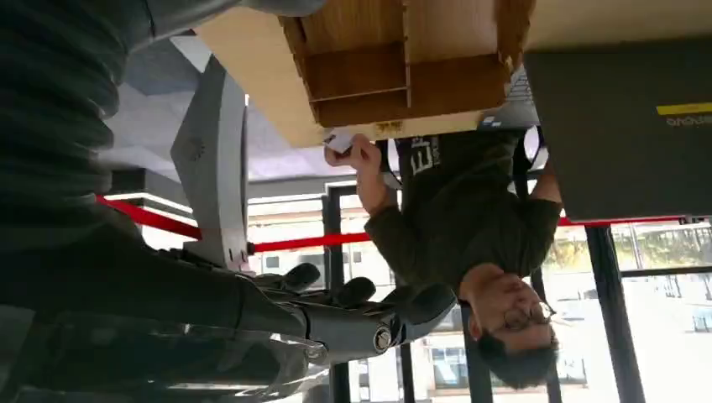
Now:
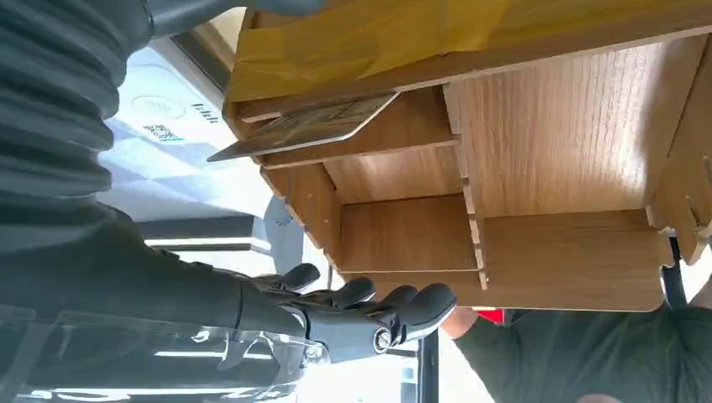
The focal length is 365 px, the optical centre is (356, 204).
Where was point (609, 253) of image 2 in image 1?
[480, 80]
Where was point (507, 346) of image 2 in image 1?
[408, 240]
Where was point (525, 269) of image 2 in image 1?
[432, 93]
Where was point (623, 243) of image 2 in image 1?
[487, 74]
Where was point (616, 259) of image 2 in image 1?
[483, 83]
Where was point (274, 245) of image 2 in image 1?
[187, 179]
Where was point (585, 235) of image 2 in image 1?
[467, 71]
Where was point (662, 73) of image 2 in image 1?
out of view
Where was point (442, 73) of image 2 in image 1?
out of view
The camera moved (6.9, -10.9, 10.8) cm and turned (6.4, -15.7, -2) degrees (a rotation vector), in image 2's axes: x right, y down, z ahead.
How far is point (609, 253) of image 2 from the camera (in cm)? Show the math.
In image 1: (480, 80)
Lens distortion: small
Corrected for the turn = (480, 80) rotated by (-6.4, 15.7, 2) degrees = (604, 116)
Parallax in y = 116 - 253 = -137 px
Pixels from centre = 116 - 204 = -88 px
Depth = (focal length * move down - pixels from centre * move ahead) / parallax = (365 * (-10.9) - (-88) * 10.8) / (-137) = (-3978.5 - (-950.4)) / (-137) = -3028.1 / (-137) = 22.1 cm
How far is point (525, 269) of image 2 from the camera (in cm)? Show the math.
In image 1: (432, 93)
Lens distortion: small
Corrected for the turn = (432, 93) rotated by (-6.4, 15.7, 2) degrees = (545, 132)
Parallax in y = 132 - 269 = -137 px
Pixels from centre = 132 - 204 = -72 px
Depth = (focal length * move down - pixels from centre * move ahead) / parallax = (365 * (-10.9) - (-72) * 10.8) / (-137) = (-3978.5 - (-777.6)) / (-137) = -3200.9 / (-137) = 23.4 cm
